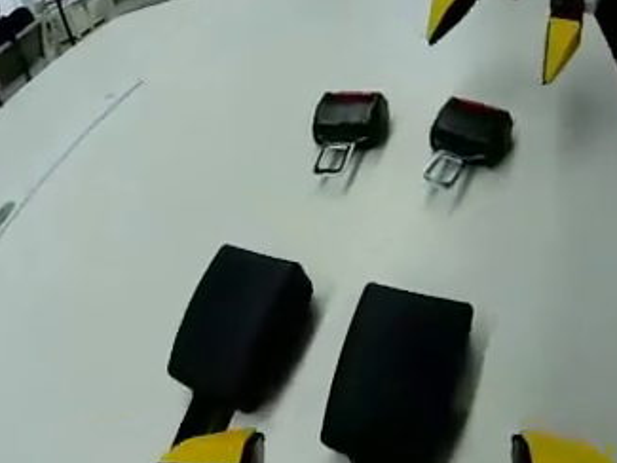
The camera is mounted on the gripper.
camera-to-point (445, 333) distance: 15.0 cm
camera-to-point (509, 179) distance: 23.5 cm
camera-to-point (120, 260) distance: 25.8 cm
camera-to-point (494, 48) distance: 35.4 cm
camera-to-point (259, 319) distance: 17.5 cm
